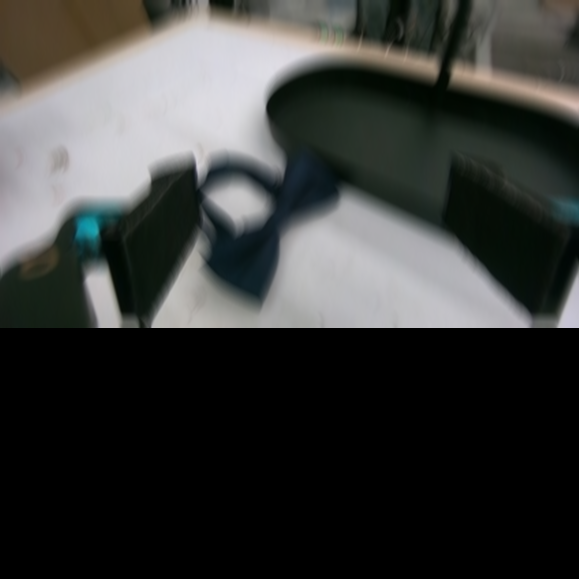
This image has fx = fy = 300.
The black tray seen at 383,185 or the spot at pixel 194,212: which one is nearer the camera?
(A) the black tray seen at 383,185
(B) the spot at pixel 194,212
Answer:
B
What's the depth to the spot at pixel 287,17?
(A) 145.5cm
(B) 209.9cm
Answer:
B
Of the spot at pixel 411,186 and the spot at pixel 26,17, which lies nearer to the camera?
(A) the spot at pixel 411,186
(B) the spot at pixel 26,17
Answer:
A
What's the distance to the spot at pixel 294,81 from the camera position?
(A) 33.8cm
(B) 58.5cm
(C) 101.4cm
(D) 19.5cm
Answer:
A
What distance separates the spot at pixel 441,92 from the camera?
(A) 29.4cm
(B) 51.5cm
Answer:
A
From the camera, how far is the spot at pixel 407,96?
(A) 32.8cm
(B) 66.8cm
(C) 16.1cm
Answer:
A
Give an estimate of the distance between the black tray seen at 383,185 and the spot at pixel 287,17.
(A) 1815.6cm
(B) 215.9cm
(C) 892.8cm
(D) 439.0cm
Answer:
B
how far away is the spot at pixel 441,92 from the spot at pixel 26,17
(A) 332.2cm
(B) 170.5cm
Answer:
B
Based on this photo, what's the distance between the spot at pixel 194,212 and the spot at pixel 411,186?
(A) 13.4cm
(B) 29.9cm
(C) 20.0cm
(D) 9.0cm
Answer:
C
